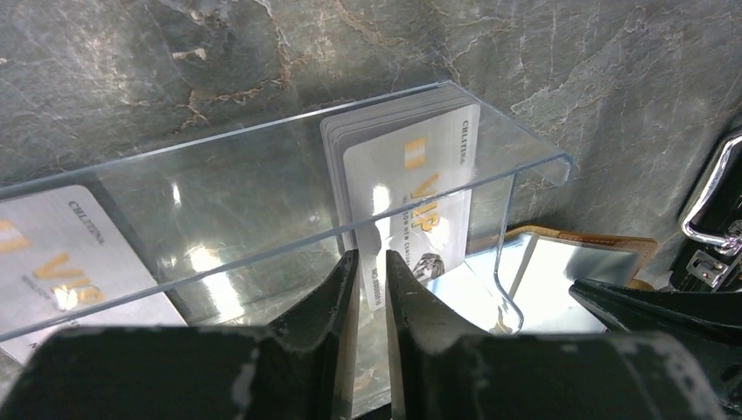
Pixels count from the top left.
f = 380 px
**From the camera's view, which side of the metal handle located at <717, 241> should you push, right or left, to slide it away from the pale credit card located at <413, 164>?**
left

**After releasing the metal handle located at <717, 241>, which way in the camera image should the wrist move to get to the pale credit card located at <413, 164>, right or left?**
left

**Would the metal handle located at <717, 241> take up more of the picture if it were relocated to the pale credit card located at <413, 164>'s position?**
yes

